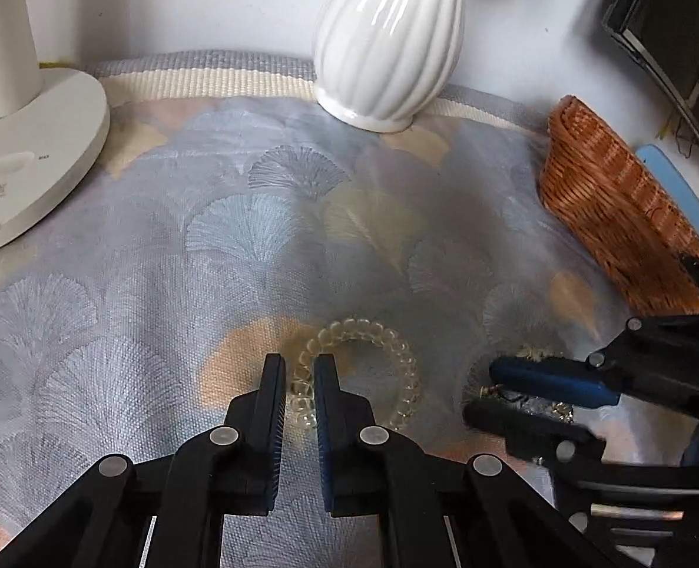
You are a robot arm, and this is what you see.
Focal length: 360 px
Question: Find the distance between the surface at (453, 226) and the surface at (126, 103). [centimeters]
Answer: 21

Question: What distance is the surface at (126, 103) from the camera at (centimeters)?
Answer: 17

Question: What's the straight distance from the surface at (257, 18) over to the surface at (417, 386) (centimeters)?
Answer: 27

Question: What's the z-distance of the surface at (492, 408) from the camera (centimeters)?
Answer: 13

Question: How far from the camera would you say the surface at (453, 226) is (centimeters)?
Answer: 20

